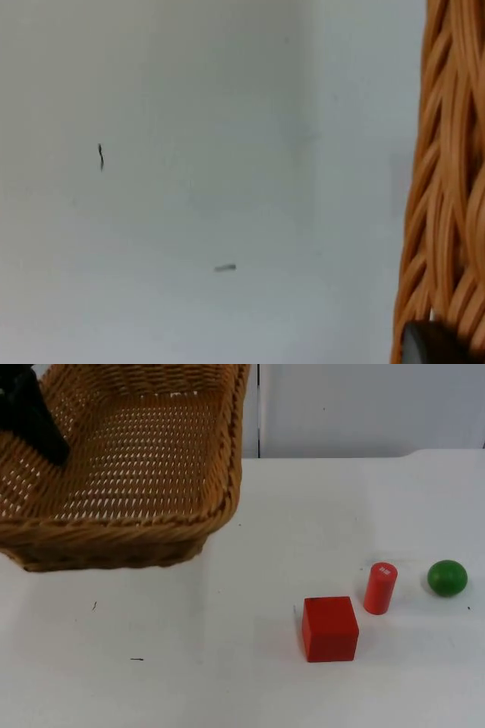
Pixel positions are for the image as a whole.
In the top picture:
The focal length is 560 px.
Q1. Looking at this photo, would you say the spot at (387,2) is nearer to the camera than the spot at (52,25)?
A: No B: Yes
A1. A

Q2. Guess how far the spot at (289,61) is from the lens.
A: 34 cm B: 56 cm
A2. A

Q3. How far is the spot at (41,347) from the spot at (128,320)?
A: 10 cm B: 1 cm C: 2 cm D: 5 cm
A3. D

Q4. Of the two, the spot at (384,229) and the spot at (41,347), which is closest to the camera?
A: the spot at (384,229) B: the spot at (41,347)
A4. B

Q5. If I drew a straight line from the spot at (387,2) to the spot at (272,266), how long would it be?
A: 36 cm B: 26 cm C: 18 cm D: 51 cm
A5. C

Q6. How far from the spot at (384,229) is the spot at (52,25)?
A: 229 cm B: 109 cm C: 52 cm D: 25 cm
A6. D

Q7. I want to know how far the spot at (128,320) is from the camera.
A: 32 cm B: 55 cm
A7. A

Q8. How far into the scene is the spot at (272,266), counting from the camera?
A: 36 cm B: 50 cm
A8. A

